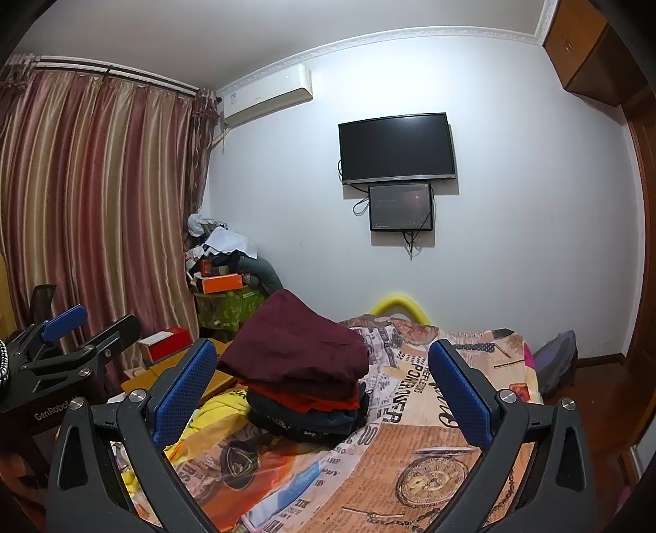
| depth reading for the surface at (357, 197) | 1.59 metres |
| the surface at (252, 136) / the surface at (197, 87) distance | 0.86 metres |
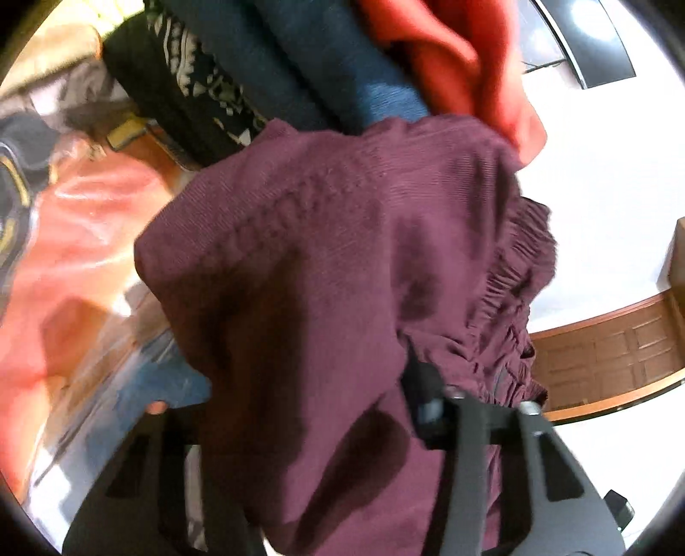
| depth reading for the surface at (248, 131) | 0.12 metres |
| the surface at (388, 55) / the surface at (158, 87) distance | 0.15 metres |
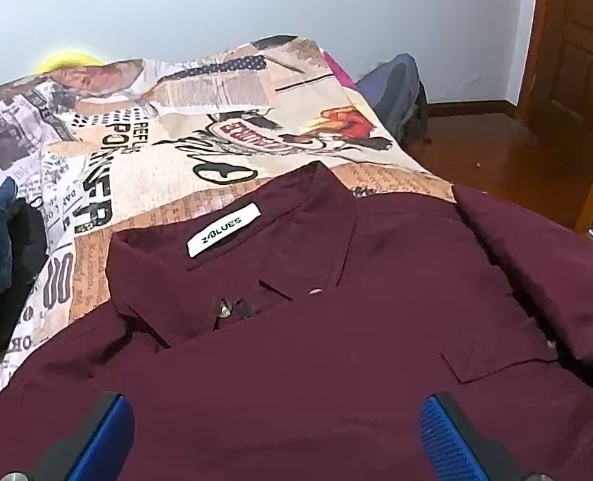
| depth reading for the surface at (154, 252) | 0.32 metres |
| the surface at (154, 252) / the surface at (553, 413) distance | 0.29 metres |
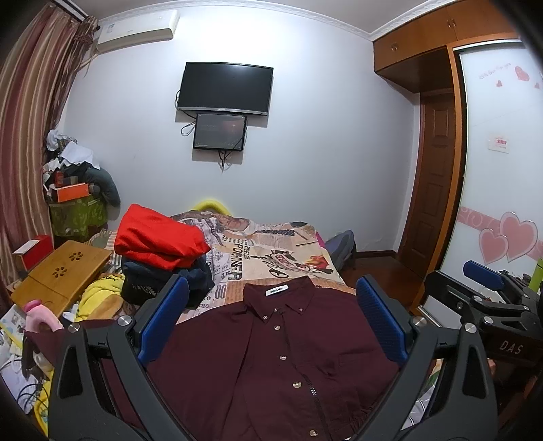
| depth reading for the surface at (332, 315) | 0.44 metres |
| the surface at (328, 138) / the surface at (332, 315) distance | 1.64 metres |
